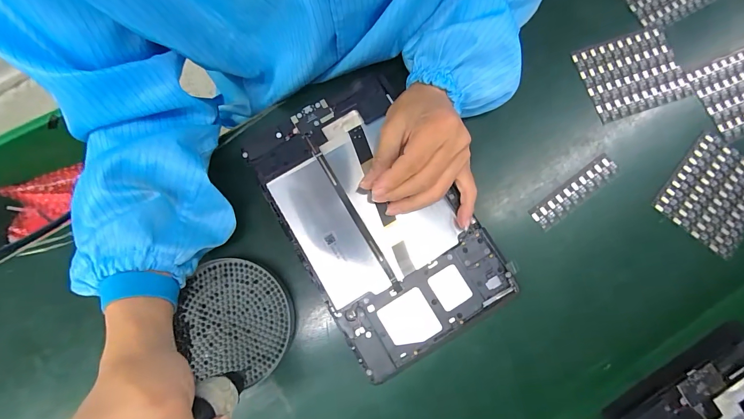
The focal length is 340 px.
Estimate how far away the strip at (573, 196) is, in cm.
33.7
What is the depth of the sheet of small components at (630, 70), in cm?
36.0
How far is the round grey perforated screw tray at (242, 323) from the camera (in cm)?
31.5
